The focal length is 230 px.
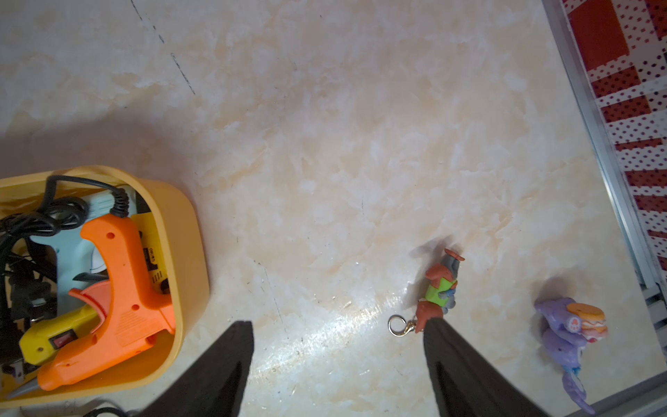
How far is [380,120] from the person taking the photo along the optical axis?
0.242 meters

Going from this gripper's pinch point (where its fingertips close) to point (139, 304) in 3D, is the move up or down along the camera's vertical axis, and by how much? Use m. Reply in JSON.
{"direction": "down", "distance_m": 0.025}

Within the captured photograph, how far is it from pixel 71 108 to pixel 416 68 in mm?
355

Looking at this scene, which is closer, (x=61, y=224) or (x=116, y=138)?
(x=61, y=224)

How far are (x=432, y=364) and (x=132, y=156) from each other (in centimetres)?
31.0

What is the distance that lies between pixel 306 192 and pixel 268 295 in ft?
0.369

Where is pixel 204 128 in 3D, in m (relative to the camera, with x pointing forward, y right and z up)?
(0.241, -0.135, 0.074)

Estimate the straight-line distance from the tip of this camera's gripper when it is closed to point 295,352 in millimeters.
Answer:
196

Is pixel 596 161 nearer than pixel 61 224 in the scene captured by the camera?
No

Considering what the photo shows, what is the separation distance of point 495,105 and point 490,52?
0.050 meters

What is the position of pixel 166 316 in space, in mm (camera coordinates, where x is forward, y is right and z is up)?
(198, -143, -88)

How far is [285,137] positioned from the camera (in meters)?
0.242

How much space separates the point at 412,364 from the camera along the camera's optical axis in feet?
0.853

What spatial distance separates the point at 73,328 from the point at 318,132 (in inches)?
10.36

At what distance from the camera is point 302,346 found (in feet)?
0.845

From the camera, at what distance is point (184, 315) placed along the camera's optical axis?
0.195 m

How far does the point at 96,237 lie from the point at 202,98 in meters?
0.147

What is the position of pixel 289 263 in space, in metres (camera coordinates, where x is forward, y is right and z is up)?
(0.251, -0.049, -0.058)

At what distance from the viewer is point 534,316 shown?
0.847ft

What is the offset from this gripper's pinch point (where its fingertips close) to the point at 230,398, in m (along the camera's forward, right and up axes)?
(-0.015, -0.036, -0.011)

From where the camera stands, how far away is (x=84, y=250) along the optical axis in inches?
8.66

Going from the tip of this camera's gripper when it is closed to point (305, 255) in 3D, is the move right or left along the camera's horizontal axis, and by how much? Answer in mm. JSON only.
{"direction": "left", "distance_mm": 32}

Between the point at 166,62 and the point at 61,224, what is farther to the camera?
the point at 166,62

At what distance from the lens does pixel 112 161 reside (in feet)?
0.795

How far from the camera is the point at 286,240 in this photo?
0.818ft
